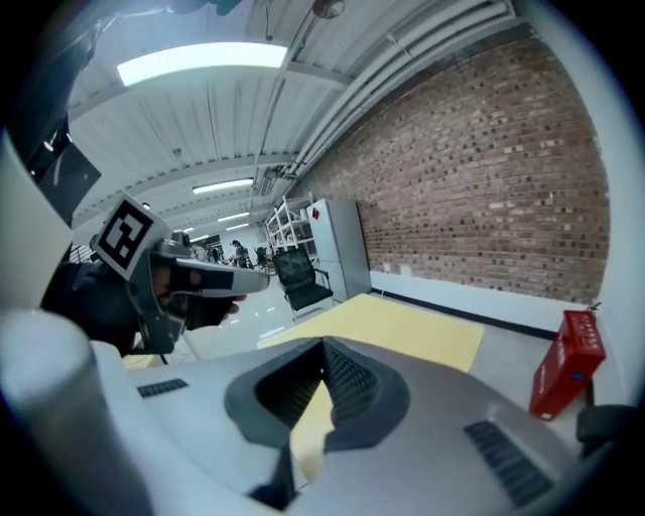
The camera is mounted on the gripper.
- depth check: the spot at (204, 146) beyond the spot at (319, 157)?
= No
- Which one is more in the foreground, the spot at (347, 307) or the spot at (371, 134)?
= spot at (347, 307)
- is the spot at (284, 149) behind the spot at (282, 121) depth-wise
= Yes
- Depth estimate for the spot at (269, 154), please. Use feet. Digits only.
= 8.0
- Quick check: how far is the spot at (204, 146) from the spot at (371, 134) (feet)? Digits only.
= 7.7
- How far is the spot at (319, 157) from the spot at (282, 121) (feet)? Digits only.
= 3.1
